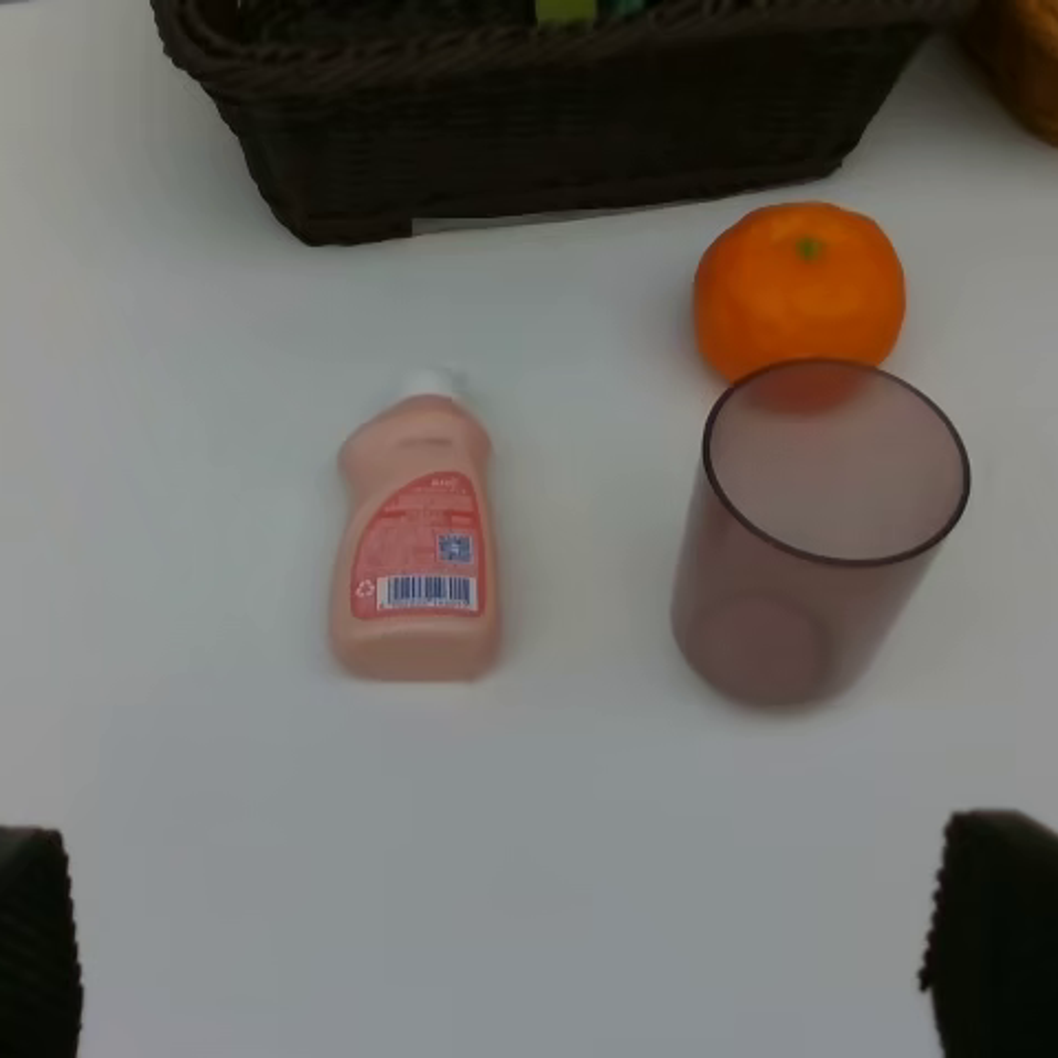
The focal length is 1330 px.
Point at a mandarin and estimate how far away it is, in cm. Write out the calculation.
Pixel: (799, 289)
Opposite edges: (696, 300), (904, 275)
Size in the image = √((904 - 696)² + (300 - 275)²) = 209 px
Physical size ≈ 7.2 cm
Distance = focal length · physical size / size in the image = 1330 · 7.2 / 209 = 45.8 cm
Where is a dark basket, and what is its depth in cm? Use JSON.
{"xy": [519, 133], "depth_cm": 50.1}
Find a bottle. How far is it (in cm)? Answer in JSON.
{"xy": [413, 563], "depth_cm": 41.9}
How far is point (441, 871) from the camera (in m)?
0.401
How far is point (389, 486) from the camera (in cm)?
43.9
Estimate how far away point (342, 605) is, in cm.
41.6
